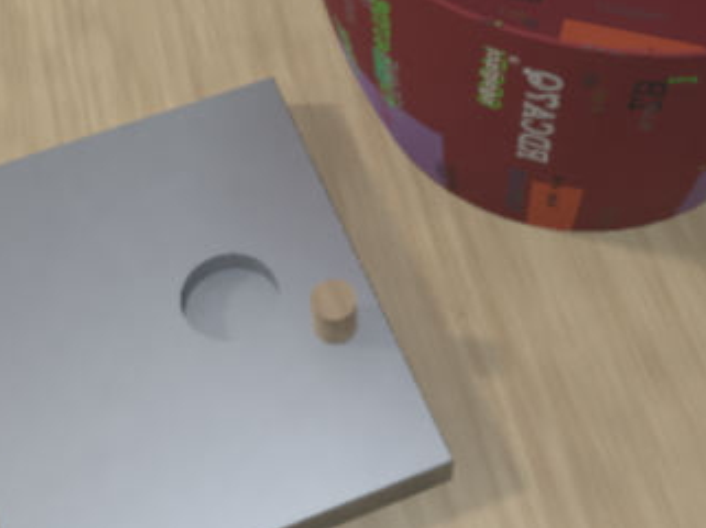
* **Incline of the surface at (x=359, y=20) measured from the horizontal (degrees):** 83
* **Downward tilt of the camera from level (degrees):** 60
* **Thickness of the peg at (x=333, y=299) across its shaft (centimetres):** 1.3
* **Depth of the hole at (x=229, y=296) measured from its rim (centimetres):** 0.9
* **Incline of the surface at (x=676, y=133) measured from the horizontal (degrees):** 83
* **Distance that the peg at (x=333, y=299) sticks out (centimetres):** 1.5
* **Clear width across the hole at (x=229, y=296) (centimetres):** 2.8
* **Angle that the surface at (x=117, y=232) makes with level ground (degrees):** 0
